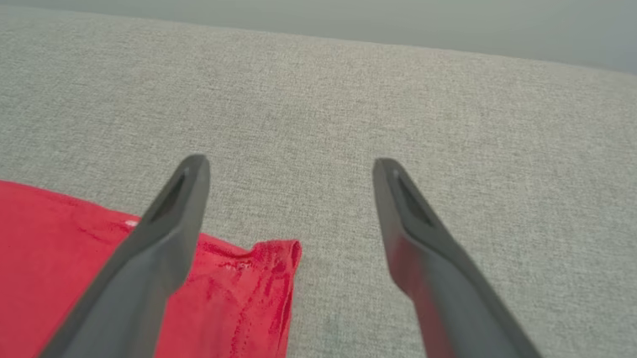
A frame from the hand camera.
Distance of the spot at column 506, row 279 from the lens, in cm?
20.8 centimetres
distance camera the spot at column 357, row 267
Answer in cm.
20.4 centimetres
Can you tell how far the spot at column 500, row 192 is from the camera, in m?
0.240 metres
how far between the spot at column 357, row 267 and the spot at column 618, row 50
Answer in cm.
46.7 centimetres
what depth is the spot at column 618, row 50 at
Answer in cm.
48.4 centimetres
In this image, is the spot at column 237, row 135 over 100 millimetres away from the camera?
yes
